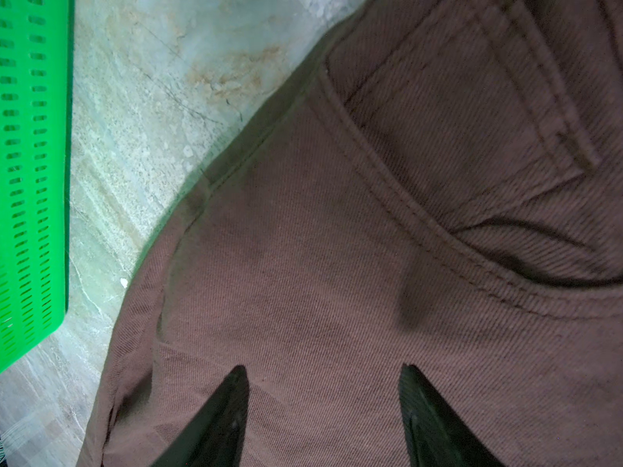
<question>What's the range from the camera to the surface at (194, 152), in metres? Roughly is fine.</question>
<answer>0.14 m</answer>
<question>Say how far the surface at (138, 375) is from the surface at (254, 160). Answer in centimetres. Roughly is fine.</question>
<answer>21 cm</answer>
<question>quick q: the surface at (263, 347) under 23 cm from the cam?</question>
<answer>Yes</answer>
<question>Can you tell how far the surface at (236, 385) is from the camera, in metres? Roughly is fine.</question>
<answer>0.08 m</answer>
